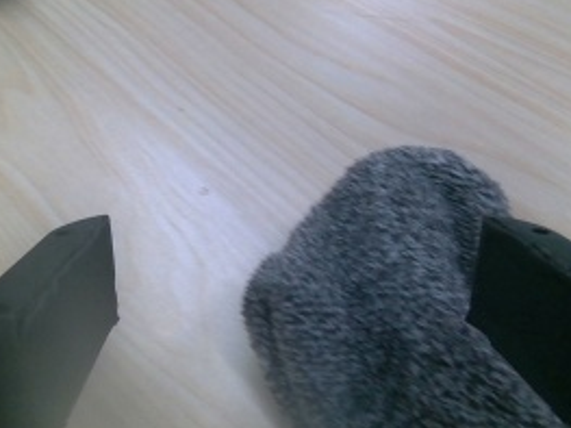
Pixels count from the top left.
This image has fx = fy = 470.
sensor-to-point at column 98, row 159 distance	19.9 centimeters
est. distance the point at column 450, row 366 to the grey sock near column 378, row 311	2.7 centimeters
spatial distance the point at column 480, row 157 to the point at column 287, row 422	12.9 centimeters
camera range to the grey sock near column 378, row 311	13.9 centimeters
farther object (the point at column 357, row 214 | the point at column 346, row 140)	the point at column 346, row 140
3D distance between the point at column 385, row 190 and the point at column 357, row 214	1.2 centimeters
